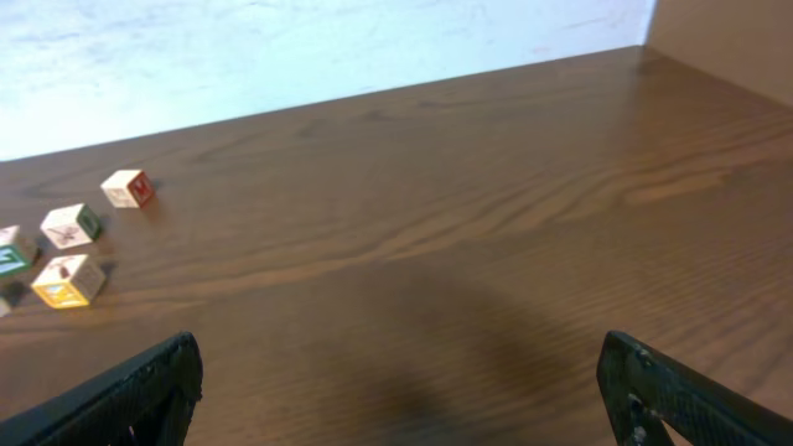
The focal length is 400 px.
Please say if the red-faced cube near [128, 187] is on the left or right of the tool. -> The answer is left.
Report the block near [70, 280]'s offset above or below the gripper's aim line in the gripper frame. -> For the arm to point straight at the block near [70, 280], its up/down shift in the gripper frame is 10.0 centimeters down.
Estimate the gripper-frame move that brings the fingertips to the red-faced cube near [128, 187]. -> You'd move 27.3 centimeters left, 6.7 centimeters down and 31.1 centimeters forward.
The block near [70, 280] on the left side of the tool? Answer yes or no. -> Yes.
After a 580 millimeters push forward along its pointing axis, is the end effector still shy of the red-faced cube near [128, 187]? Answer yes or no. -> No.
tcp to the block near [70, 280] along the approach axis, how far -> 18.9 centimeters along the approach axis.
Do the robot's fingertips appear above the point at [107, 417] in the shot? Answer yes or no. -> Yes.
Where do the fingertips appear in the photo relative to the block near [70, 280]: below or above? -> The fingertips appear below the block near [70, 280] in the photo.
